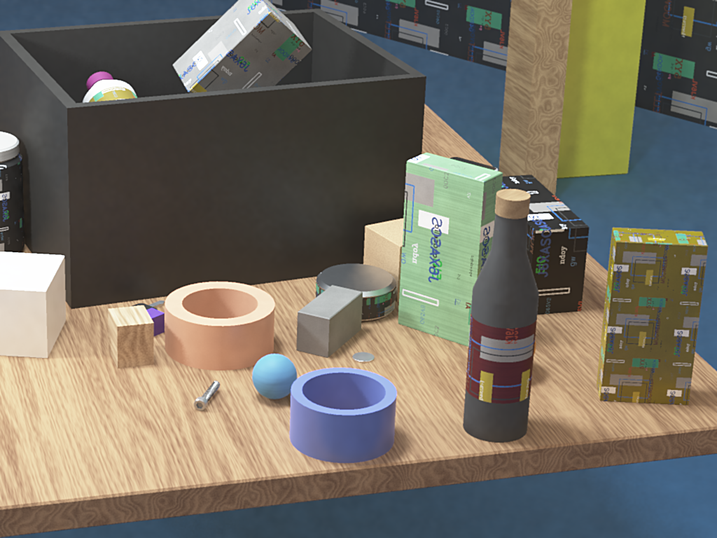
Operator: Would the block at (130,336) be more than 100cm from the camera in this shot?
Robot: Yes
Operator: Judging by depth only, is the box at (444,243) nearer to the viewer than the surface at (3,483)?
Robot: No
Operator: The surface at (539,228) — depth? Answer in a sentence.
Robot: The range from the camera to the surface at (539,228) is 190cm.
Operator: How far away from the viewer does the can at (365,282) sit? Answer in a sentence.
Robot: From where the picture was taken, the can at (365,282) is about 191cm away.
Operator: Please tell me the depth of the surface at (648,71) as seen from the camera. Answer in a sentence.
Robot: The distance from the camera to the surface at (648,71) is 465cm.
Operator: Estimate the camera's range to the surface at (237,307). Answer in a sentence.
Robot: The distance from the camera to the surface at (237,307) comes out to 185cm.
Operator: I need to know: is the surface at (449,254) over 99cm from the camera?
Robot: Yes
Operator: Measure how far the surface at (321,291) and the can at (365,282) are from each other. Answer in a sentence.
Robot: The straight-line distance between the surface at (321,291) and the can at (365,282) is 5cm.
